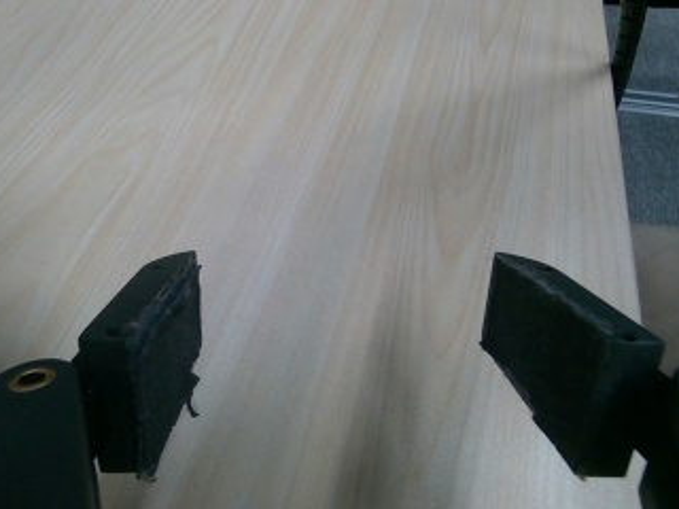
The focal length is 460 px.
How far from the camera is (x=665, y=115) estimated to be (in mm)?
1221

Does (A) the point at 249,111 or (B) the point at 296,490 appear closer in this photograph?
(B) the point at 296,490

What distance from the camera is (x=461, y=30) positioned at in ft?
0.959

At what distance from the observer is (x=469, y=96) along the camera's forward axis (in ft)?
0.834

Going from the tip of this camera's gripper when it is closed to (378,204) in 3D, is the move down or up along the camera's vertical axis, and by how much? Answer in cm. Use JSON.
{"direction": "up", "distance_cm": 3.0}

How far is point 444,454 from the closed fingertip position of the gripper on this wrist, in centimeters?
7.4

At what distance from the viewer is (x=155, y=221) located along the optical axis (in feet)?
0.680

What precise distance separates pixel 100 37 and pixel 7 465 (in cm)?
33.5

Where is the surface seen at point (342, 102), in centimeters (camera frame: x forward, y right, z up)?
(25.4, 0.1, 8.3)

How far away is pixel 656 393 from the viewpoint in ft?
0.242

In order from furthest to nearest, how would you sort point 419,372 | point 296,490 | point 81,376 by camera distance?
point 419,372 > point 296,490 > point 81,376

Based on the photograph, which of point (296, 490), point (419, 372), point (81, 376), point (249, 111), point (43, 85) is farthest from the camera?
point (43, 85)

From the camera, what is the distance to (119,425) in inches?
2.73

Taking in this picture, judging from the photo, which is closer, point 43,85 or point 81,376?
point 81,376

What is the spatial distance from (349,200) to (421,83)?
9.6 centimetres

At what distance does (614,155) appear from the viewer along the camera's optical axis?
22.5 cm

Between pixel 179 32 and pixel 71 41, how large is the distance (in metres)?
0.077

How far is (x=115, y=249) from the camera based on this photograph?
0.198 m

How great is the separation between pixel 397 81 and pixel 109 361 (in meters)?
0.237

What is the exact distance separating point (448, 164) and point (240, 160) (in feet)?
0.334

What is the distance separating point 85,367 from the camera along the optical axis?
2.65 inches

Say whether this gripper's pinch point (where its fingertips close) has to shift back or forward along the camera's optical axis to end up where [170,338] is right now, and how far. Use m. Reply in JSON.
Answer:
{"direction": "back", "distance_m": 0.031}

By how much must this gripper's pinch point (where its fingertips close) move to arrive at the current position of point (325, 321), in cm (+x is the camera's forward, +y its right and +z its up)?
(6.3, -0.6, -1.8)

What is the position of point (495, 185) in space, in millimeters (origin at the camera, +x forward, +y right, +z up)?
(216, 71, 31)

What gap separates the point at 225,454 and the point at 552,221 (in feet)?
0.525

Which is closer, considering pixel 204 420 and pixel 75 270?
pixel 204 420

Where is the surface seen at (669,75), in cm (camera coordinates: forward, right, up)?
(132.4, 89.8, 49.0)
